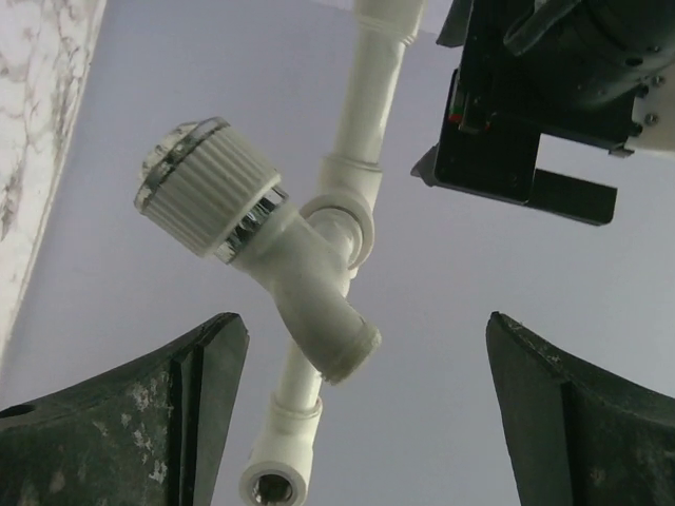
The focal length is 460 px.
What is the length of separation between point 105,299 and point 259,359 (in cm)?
24.1

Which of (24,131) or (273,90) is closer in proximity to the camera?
(24,131)

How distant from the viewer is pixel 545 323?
74.2cm

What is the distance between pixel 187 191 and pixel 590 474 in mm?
116

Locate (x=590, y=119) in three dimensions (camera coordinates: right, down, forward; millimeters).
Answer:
(118, -62, 202)

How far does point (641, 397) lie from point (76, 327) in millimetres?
762

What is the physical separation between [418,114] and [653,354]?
590 millimetres

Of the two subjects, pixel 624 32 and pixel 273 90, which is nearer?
pixel 624 32

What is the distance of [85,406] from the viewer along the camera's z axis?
7.5 cm

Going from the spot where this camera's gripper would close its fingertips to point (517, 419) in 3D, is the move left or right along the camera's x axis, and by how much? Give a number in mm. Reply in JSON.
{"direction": "right", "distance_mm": 36}

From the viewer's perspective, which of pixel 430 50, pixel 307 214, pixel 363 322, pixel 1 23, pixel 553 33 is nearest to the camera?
pixel 363 322

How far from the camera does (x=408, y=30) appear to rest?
216mm

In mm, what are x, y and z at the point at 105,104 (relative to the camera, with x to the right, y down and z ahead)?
(-353, -227, 735)

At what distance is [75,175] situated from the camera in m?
0.720

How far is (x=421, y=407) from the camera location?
0.714 metres

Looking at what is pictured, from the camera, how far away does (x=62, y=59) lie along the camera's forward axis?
0.649 metres

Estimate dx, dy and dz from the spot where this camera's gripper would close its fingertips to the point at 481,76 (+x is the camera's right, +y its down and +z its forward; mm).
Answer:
(58, -102, 59)

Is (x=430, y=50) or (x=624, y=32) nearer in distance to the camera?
(x=624, y=32)

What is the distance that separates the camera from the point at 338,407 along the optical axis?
2.315 feet

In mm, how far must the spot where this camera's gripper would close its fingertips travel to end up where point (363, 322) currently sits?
21

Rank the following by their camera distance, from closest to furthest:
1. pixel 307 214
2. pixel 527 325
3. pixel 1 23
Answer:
pixel 307 214, pixel 1 23, pixel 527 325

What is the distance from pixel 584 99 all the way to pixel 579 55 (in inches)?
1.13

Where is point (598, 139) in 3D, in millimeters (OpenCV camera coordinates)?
(123, -53, 204)

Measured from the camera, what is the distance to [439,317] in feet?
2.401

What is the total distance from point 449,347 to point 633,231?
0.402m

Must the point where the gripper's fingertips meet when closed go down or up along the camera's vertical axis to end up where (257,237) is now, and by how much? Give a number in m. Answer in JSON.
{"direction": "up", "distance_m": 0.024}

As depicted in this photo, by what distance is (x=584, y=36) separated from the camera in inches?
6.17
